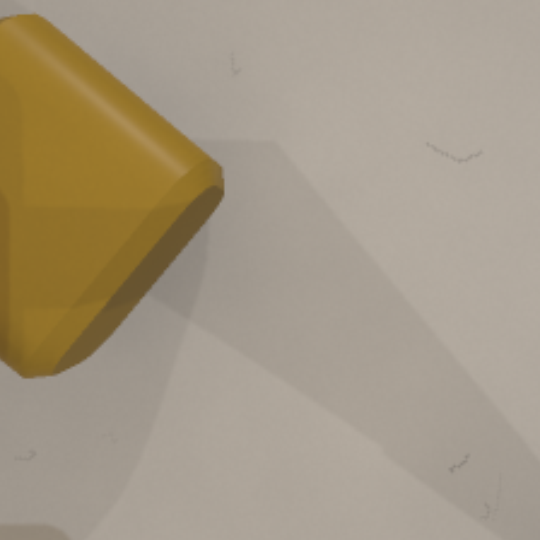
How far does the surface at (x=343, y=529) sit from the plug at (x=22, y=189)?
Roughly 7.3 centimeters.
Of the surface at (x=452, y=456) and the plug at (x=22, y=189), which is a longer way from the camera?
The surface at (x=452, y=456).
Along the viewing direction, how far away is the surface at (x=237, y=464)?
Roughly 10.4 centimeters.
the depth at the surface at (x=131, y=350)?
Roughly 10.5 centimeters.
